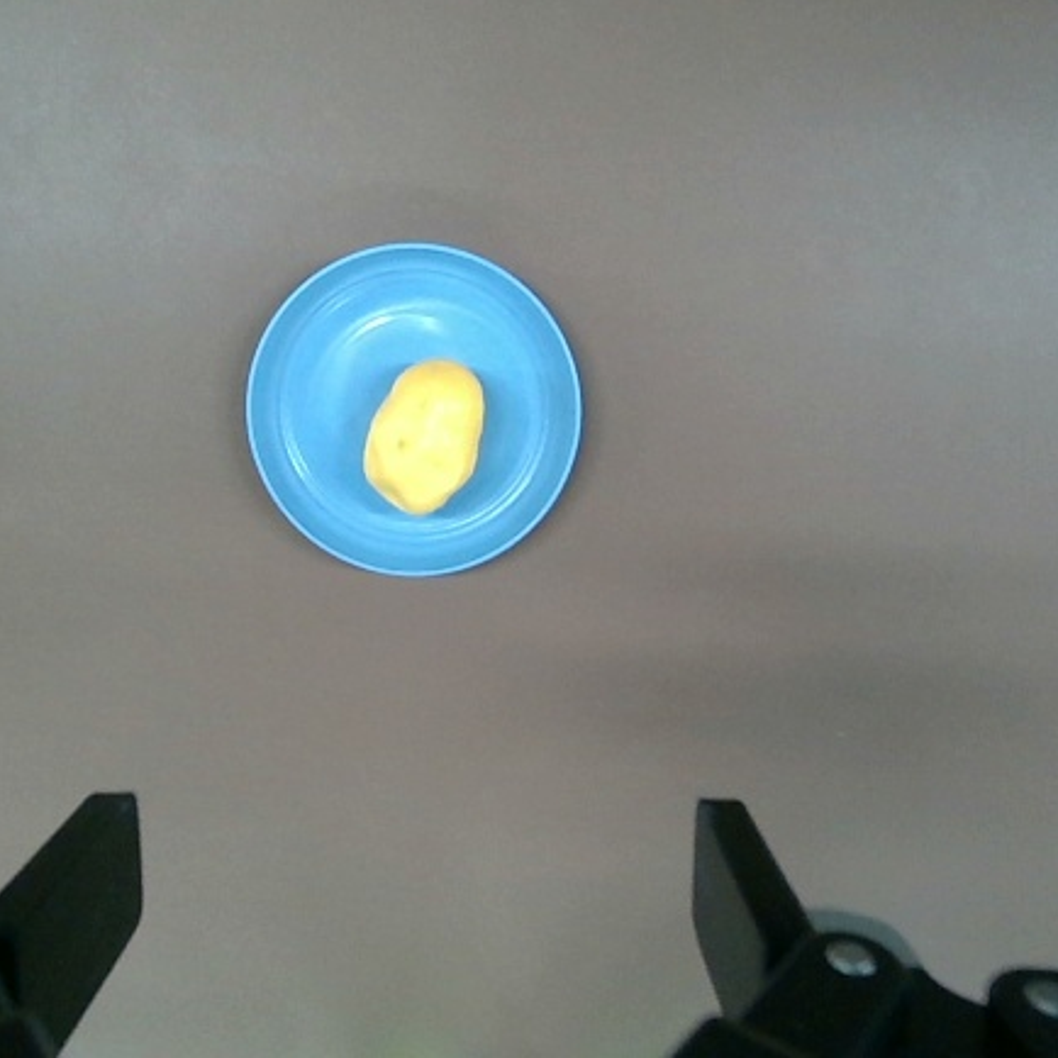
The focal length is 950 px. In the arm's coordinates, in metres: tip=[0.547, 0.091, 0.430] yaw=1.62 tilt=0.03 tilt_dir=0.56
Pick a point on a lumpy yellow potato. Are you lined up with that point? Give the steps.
Lumpy yellow potato: pixel (425, 435)
Where the gripper would land: (452, 484)
Offset right in the picture ≈ -0.015 m
Offset up in the picture ≈ 0.029 m
Picture right, in the arm's axes = (cos(yaw), sin(yaw)) = (cos(1.62), sin(1.62)) = (-0.049, 0.999)
Picture up, in the arm's axes = (-sin(yaw), cos(yaw)) = (-0.999, -0.049)
Move = offset right * picture right + offset up * picture up = -0.015 * (-0.049, 0.999) + 0.029 * (-0.999, -0.049) = (-0.028, -0.016) m
New position = tip + move = (0.547, 0.091) + (-0.028, -0.016) = (0.519, 0.075) m
Length of the move = sqrt((-0.028)^2 + (-0.016)^2) = 0.032 m
Lined up (within 0.02 m)? 0.032 >= 0.02, so no
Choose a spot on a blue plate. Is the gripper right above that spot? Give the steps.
Blue plate: pixel (388, 308)
Where the gripper would land: (452, 484)
Offset right in the picture ≈ -0.036 m
Offset up in the picture ≈ 0.101 m
Picture right, in the arm's axes = (cos(yaw), sin(yaw)) = (cos(1.62), sin(1.62)) = (-0.049, 0.999)
Picture up, in the arm's axes = (-sin(yaw), cos(yaw)) = (-0.999, -0.049)
Move = offset right * picture right + offset up * picture up = -0.036 * (-0.049, 0.999) + 0.101 * (-0.999, -0.049) = (-0.099, -0.041) m
New position = tip + move = (0.547, 0.091) + (-0.099, -0.041) = (0.448, 0.050) m
Length of the move = sqrt((-0.099)^2 + (-0.041)^2) = 0.107 m
Lined up (within 0.02 m)? 0.107 >= 0.02, so no
